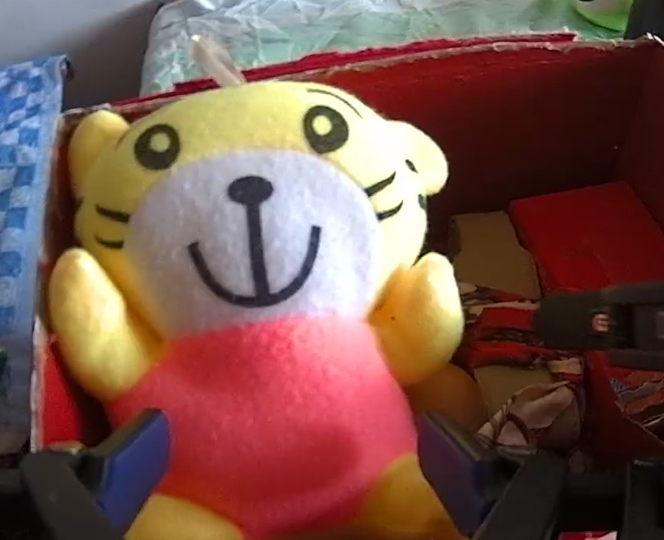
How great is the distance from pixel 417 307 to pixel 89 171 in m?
0.116

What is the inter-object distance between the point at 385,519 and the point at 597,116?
0.775 ft

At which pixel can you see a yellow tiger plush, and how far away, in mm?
[264, 296], 165 mm

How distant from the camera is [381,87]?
0.244 m

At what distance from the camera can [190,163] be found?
171 mm

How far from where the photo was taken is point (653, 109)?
0.274 metres

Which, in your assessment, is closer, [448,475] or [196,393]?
[448,475]

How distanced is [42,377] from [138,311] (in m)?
0.035

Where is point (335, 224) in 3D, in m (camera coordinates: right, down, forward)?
(0.001, -0.014, 0.177)

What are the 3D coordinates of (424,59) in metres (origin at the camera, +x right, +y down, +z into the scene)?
(0.040, -0.089, 0.238)

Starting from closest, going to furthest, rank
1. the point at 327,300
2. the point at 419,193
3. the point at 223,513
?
the point at 223,513 → the point at 327,300 → the point at 419,193

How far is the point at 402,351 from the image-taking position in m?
0.187

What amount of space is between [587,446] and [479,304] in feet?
0.279

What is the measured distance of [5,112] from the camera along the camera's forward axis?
462 millimetres

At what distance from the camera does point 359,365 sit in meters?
0.176

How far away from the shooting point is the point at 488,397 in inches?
9.65

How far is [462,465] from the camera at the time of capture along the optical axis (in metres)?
0.109

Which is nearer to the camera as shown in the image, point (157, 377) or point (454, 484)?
point (454, 484)
